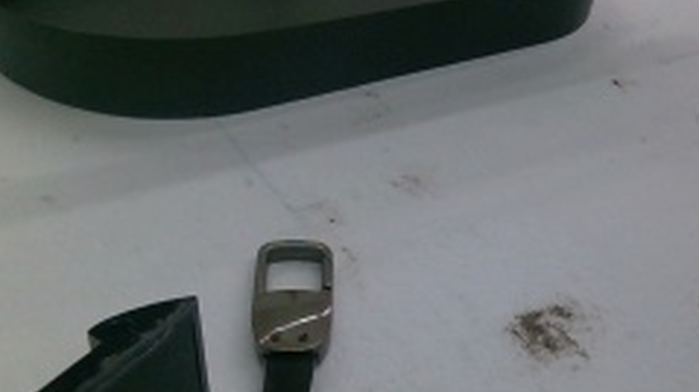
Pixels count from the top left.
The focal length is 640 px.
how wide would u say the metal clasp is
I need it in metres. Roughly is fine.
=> 0.02 m
